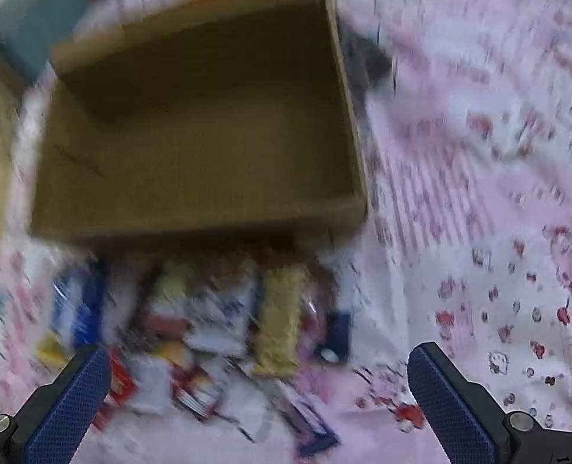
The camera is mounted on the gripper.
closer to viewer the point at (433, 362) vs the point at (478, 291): The point at (433, 362)
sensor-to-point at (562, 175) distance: 10.4 inches
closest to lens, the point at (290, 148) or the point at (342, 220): The point at (342, 220)
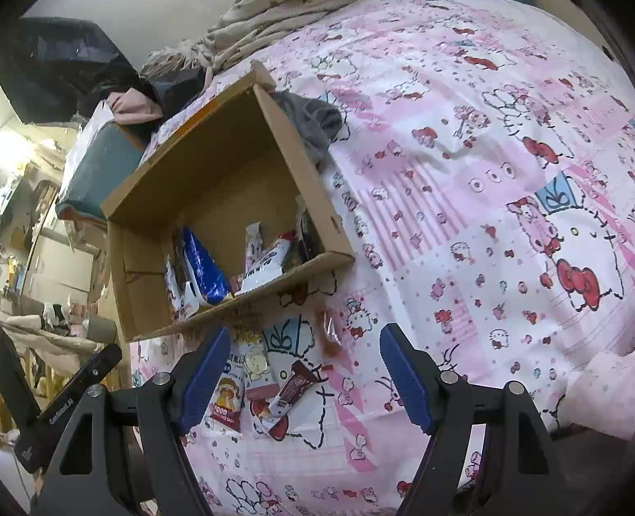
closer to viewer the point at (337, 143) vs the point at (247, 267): The point at (247, 267)
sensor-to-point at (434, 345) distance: 7.4 inches
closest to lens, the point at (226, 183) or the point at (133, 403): The point at (133, 403)
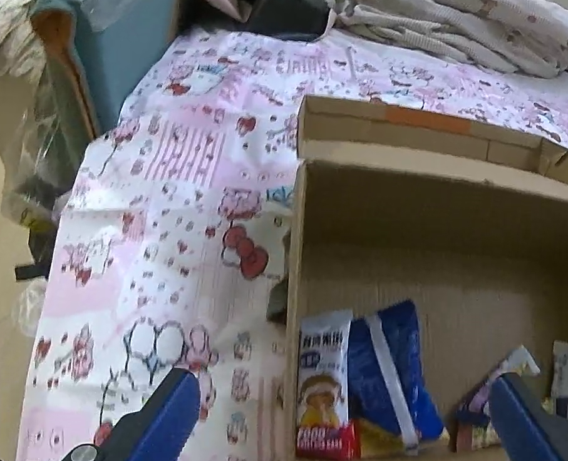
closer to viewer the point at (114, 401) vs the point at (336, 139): The point at (114, 401)
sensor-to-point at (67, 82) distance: 15.5 inches
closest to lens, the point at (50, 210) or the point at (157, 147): The point at (157, 147)
